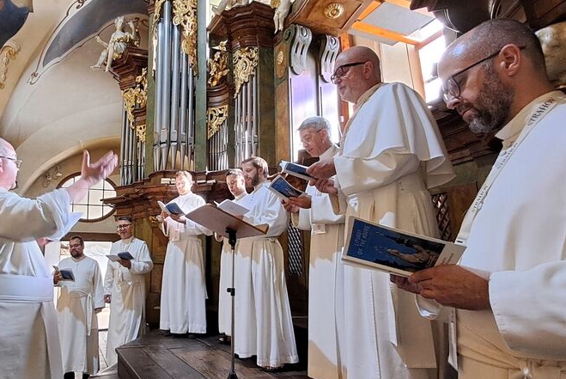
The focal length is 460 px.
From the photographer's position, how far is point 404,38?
6.78 meters

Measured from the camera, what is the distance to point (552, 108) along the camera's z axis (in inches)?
47.9

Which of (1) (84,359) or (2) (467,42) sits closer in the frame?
(2) (467,42)

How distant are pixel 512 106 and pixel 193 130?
18.8 feet

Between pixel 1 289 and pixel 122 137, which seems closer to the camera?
pixel 1 289

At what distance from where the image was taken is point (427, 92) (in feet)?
22.4

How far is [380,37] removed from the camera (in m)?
6.71

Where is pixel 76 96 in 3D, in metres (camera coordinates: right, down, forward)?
(-5.16, -2.32, 11.22)

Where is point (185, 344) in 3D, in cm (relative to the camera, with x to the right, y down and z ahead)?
(-100, 157, 464)

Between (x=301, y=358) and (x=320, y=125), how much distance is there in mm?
1995

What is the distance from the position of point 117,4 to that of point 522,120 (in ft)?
32.5

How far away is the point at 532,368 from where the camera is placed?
1.02 meters

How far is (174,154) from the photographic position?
640cm

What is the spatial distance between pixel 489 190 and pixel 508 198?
12cm

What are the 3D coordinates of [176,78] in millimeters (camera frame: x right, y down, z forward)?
(-1606, -1667, 6807)

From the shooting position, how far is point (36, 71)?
9.52 m

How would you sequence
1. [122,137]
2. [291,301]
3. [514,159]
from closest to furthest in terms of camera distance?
[514,159] < [291,301] < [122,137]

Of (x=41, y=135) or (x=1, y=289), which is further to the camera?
(x=41, y=135)

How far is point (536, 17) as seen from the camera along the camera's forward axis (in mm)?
1644

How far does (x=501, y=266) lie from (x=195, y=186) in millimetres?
5318

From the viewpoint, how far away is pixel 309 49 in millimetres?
6101

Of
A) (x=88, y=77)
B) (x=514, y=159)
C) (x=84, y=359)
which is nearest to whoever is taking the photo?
(x=514, y=159)

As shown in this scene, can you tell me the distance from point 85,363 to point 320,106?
15.0 ft
